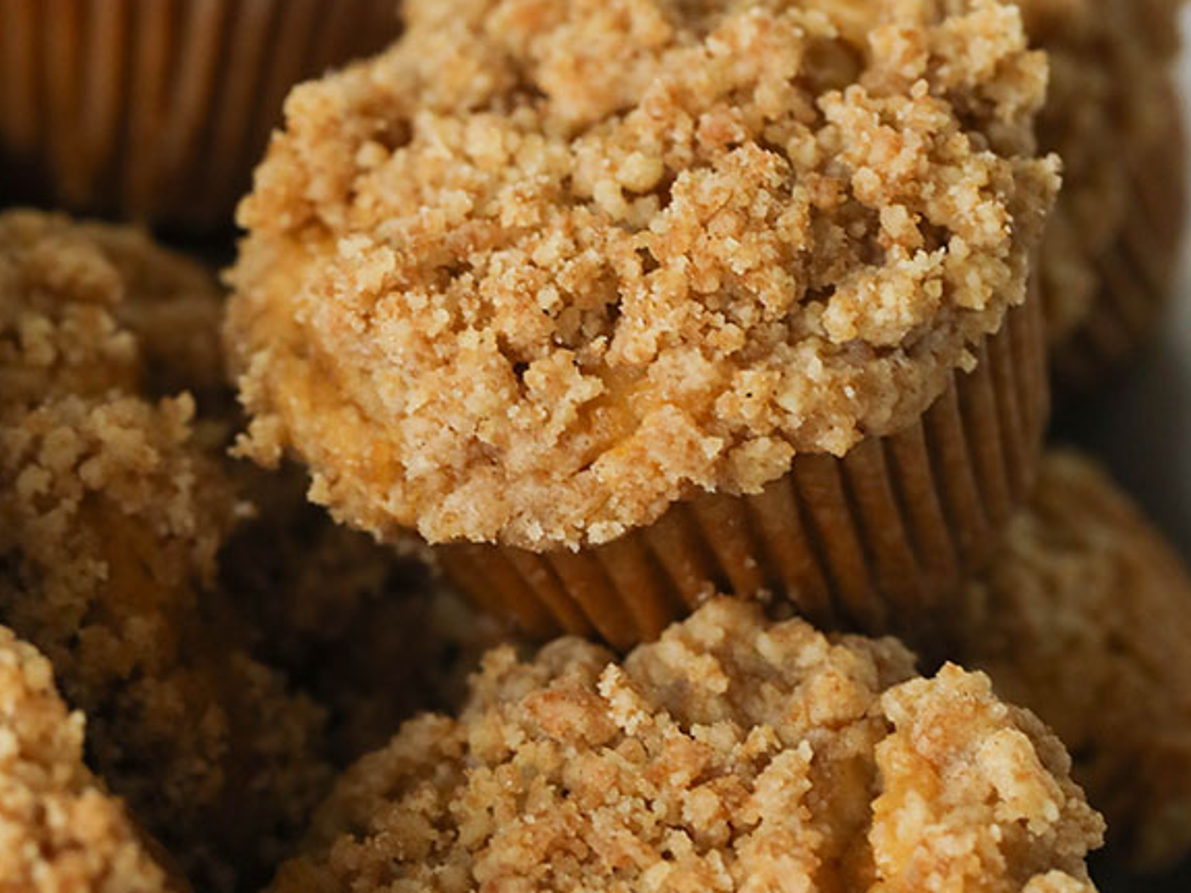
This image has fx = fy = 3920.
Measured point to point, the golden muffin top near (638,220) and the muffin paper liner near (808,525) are 3.0 cm apart.
